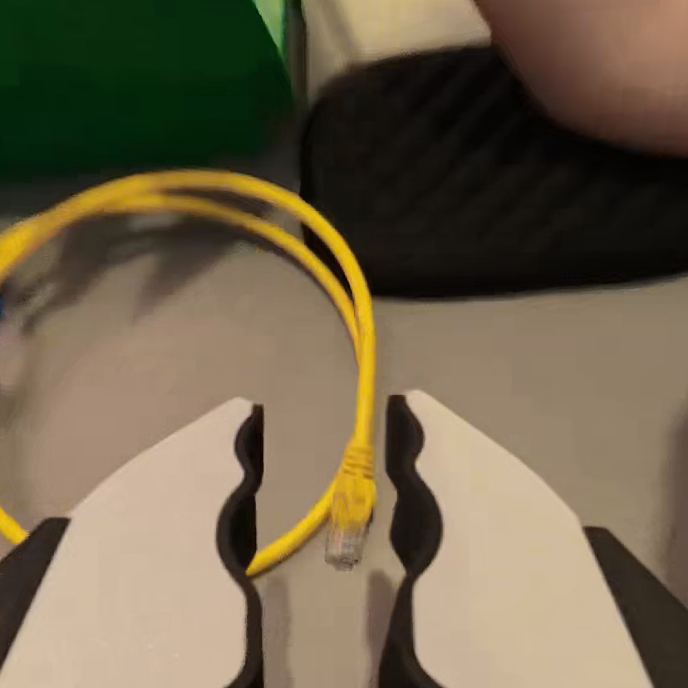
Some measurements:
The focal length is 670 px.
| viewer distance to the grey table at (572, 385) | 25.3 centimetres |
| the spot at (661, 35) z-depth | 24.6 centimetres |
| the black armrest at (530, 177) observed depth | 28.2 centimetres |
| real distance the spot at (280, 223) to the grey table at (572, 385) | 14.2 centimetres |
